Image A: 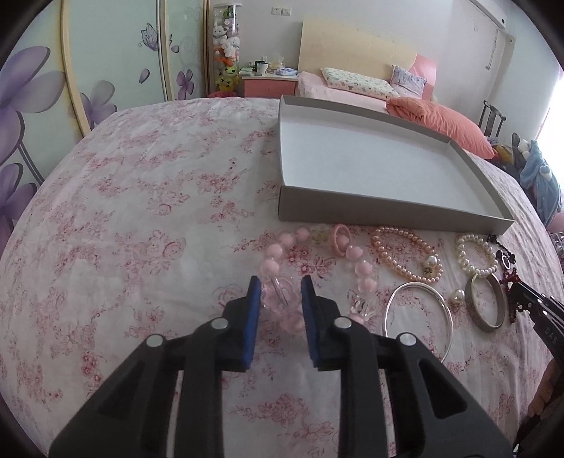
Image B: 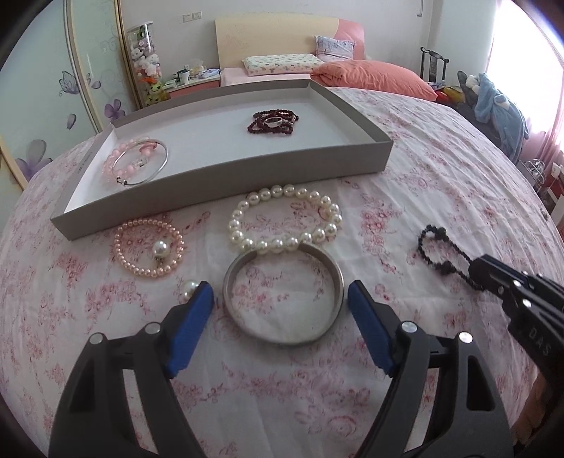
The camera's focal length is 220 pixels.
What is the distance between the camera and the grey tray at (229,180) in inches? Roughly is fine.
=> 6 in
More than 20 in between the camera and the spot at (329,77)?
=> Yep
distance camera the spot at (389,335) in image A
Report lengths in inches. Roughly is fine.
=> 5 in
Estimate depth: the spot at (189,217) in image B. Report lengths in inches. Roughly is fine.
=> 6 in
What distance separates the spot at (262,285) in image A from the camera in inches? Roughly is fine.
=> 5 in
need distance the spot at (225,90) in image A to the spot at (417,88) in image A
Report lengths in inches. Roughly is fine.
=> 74 in
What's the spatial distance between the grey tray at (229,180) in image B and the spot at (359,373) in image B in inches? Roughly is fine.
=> 6 in
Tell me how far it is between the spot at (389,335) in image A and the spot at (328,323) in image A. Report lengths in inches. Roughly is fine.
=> 3 in
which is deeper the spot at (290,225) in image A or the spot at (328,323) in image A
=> The spot at (290,225) in image A
